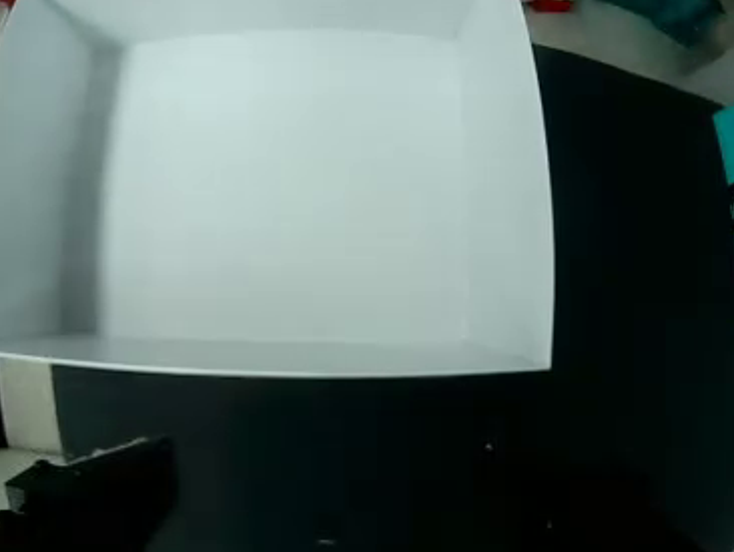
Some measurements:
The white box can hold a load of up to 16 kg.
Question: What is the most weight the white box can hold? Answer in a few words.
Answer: Up to 16 kg

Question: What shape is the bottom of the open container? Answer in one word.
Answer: Rectangular

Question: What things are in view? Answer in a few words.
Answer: White open box, black surface, dark gripper parts, bits of red and teal at the edges

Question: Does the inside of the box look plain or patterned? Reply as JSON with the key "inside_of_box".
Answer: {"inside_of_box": "plain"}

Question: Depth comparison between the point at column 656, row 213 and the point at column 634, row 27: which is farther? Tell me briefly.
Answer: My answer is the point at column 634, row 27.

